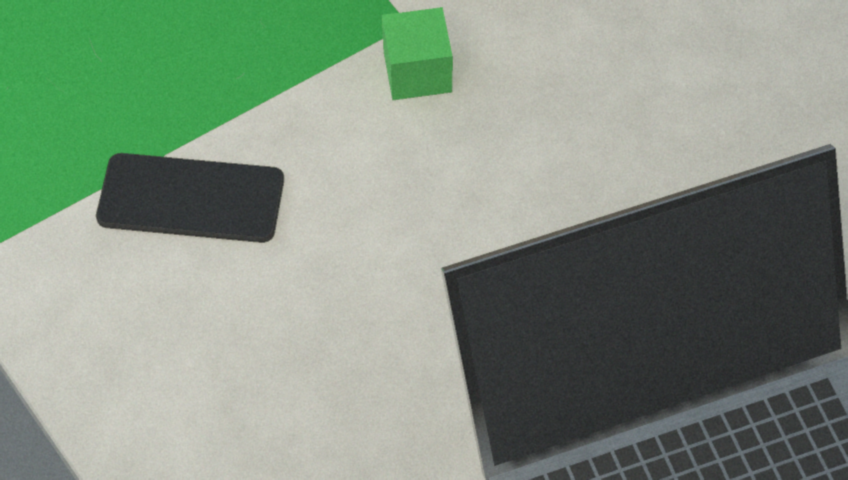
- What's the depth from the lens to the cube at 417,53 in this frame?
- It's about 5.6 feet away.
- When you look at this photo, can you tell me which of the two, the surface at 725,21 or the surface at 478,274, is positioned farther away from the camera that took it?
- I'd go with the surface at 725,21.
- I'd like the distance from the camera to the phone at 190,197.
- Somewhere near 5.6 feet.
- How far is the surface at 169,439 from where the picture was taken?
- The surface at 169,439 sits about 5.2 feet away.
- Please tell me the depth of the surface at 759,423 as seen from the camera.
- The camera is 5.2 feet from the surface at 759,423.
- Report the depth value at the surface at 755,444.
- Looks like 5.2 feet.
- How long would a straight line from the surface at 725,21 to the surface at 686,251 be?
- I get 1.2 feet.
